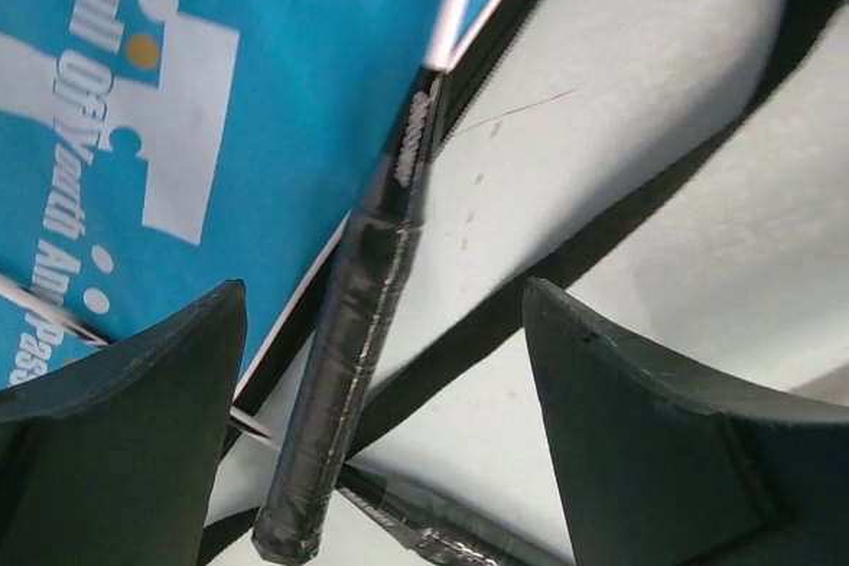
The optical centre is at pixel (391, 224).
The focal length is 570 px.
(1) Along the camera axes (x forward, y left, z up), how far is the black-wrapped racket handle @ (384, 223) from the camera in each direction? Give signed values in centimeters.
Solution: (17.9, 0.2, 0.0)
